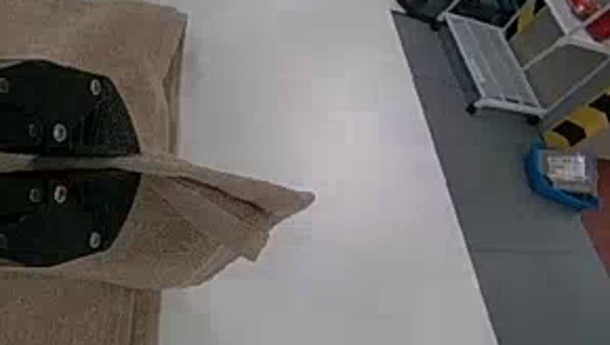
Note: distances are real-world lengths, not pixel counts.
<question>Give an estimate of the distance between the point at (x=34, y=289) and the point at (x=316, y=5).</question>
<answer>44 cm</answer>
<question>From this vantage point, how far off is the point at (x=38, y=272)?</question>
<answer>27 cm</answer>
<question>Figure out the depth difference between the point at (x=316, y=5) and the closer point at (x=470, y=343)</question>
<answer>16 cm</answer>
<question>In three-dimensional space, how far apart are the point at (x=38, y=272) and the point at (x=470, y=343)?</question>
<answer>34 cm</answer>
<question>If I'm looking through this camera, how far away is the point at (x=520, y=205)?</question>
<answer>184 cm</answer>
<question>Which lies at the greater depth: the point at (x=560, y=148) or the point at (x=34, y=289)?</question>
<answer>The point at (x=560, y=148)</answer>
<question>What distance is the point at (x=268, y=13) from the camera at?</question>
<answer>52 cm</answer>
